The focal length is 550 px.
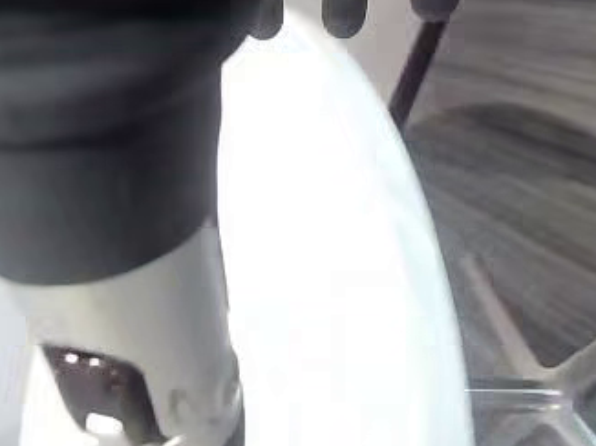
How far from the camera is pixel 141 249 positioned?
64 mm

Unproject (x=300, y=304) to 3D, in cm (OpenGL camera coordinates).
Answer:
(0.1, -2.0, -14.6)

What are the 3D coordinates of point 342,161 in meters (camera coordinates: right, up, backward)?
(0.009, 0.012, -0.107)

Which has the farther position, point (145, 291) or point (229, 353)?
point (229, 353)

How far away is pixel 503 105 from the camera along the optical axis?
2.792 ft

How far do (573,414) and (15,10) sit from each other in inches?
29.56

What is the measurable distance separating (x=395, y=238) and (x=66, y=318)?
50mm

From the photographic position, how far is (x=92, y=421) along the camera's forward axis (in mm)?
78

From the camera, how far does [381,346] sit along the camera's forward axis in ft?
0.34

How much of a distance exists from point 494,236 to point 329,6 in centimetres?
70.6

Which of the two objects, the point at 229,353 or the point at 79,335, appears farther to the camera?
the point at 229,353

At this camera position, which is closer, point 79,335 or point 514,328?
point 79,335

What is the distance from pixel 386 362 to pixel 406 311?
0.058 ft

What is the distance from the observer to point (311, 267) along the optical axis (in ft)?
0.47

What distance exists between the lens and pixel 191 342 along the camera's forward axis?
2.99 inches

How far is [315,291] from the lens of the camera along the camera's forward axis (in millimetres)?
138

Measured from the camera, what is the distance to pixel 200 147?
6.2 cm

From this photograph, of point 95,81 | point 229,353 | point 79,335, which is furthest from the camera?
point 229,353

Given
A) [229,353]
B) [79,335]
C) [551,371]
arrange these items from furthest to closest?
[551,371] → [229,353] → [79,335]

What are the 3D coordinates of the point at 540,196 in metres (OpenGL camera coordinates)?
(0.334, 0.039, -0.777)

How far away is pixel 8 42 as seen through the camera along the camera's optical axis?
45mm
